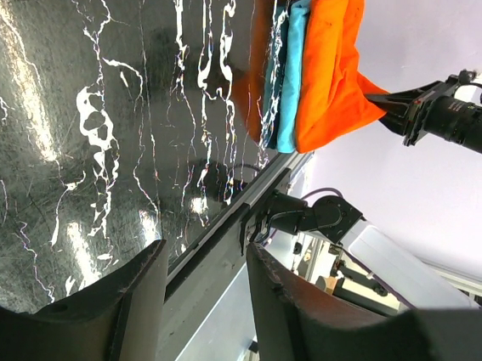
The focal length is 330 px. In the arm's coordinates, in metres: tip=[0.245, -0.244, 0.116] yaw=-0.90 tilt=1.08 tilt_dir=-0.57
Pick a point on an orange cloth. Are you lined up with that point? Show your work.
Orange cloth: at (333, 109)
Spot straight below the gripper: (50, 186)
Gap right in the picture ≈ 0.432 m
Gap up in the picture ≈ -0.053 m, ignoring height (the point only appears above the landing spot because of the viewpoint)
Picture right, in the arm's axes = (cos(yaw), sin(yaw)) = (cos(-0.90), sin(-0.90)) = (0.622, -0.783)
Picture up, in the arm's axes = (-sin(yaw), cos(yaw)) = (0.783, 0.622)
Move = gap right × picture right + gap up × picture up = 0.432 × (0.622, -0.783) + (-0.053) × (0.783, 0.622) = (0.227, -0.371) m
Target = tip + move = (0.245, -0.244) + (0.227, -0.371) = (0.472, -0.615) m
Distance to move = √(0.227² + (-0.371)²) = 0.435 m
Lined up (within 0.02 m)? 0.435 ≥ 0.02, so no
